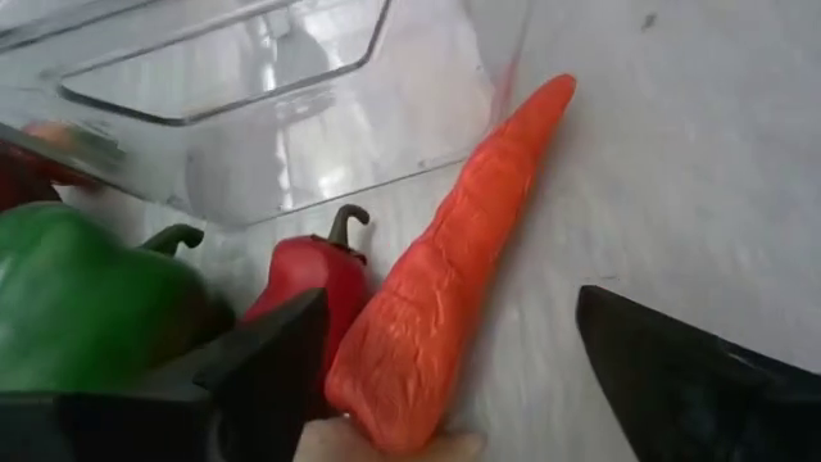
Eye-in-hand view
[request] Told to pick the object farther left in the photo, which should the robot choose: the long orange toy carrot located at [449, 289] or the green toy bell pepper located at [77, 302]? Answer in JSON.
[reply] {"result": "the green toy bell pepper"}
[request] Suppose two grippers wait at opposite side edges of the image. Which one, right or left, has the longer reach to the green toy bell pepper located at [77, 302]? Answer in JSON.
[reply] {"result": "right"}
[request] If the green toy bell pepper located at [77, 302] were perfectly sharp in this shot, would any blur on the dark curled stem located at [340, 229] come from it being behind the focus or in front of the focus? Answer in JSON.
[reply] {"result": "behind the focus"}
